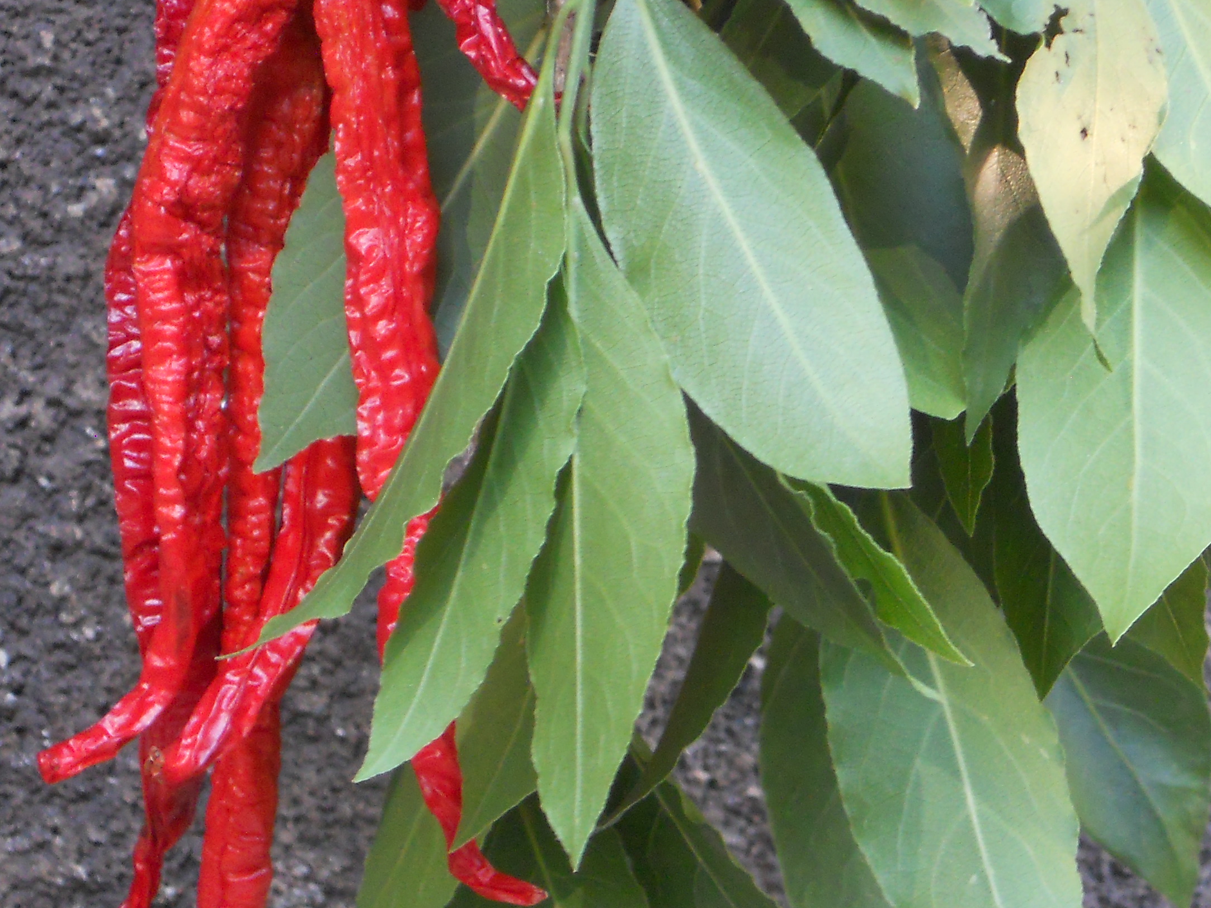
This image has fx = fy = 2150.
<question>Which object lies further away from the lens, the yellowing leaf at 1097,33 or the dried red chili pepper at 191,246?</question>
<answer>The dried red chili pepper.</answer>
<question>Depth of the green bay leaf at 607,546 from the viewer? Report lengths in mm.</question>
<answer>299 mm.</answer>
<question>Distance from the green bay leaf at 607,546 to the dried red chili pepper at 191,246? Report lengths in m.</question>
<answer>0.099 m.</answer>
